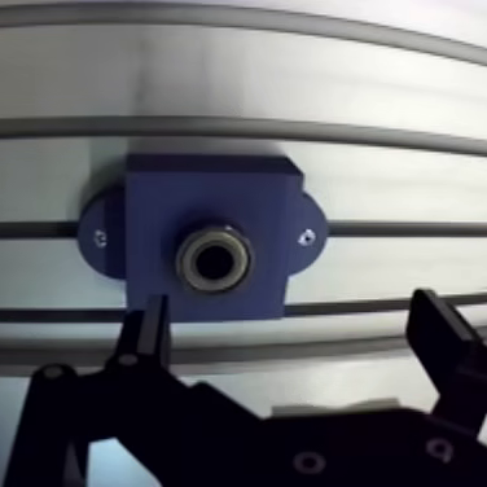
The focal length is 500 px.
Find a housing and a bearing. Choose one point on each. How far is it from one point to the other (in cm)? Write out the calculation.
Housing: at (209, 207), depth ≈ 20.7 cm
Bearing: at (214, 262), depth ≈ 21.6 cm
Difference across the image ≈ 2.3 cm
Depth difference = 21.6 − 20.7 = 0.9 cm
Total distance = √(difference across the image² + depth difference²) = √(2.3² + 0.9²) = 2.5 cm
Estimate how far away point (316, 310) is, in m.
0.276
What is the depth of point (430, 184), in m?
0.243
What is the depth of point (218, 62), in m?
0.202
